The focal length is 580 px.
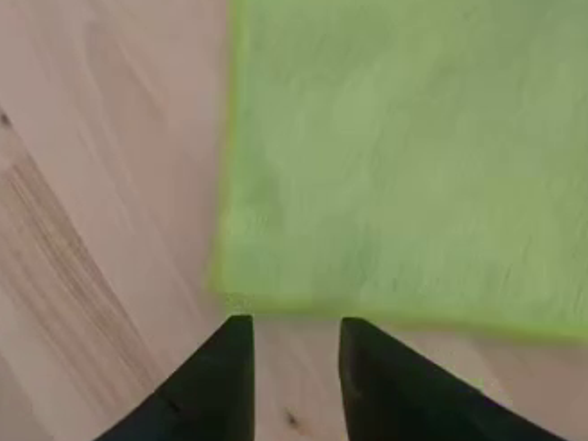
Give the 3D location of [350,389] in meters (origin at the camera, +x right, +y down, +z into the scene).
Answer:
(0.009, 0.028, 0.096)

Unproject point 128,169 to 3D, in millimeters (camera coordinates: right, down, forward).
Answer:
(-57, -18, 199)

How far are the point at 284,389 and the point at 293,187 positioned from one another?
0.068 m

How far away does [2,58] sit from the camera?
202 millimetres

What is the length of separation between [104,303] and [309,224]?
75 millimetres

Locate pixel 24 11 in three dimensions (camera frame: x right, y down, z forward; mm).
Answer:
(-96, -74, 203)

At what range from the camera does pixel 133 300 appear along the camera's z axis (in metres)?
0.196

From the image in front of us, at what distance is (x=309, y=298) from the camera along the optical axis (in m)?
0.194

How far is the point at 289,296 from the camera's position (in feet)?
0.639

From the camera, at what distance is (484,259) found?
19.4cm

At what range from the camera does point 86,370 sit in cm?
19.5

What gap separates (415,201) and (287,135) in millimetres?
48

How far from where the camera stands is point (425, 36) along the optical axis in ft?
0.653

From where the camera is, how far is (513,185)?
0.195m

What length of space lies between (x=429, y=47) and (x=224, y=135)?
0.242ft

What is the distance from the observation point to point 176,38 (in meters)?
0.201

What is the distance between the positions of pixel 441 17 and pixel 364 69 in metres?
0.031

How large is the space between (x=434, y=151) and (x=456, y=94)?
0.80 inches
